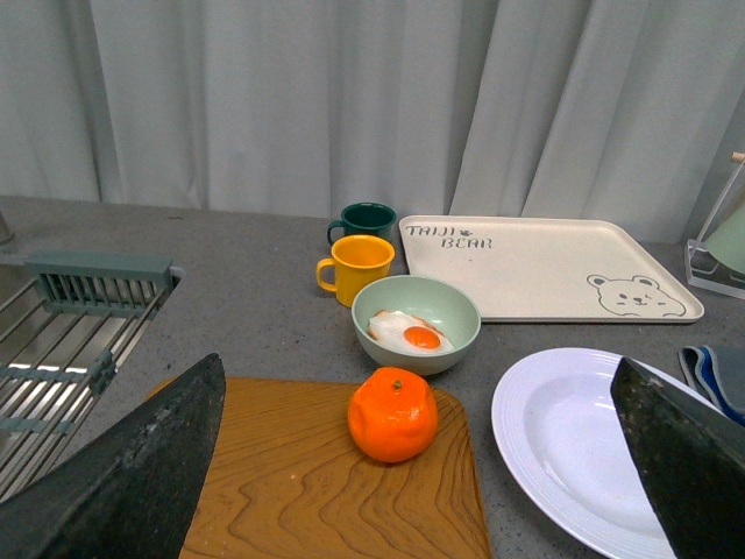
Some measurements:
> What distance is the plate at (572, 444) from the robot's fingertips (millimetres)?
377 millimeters.
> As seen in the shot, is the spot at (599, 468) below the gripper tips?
Yes.
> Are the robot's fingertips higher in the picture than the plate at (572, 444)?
Yes.
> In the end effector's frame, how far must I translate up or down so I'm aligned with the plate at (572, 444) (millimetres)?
Down 263 millimeters.
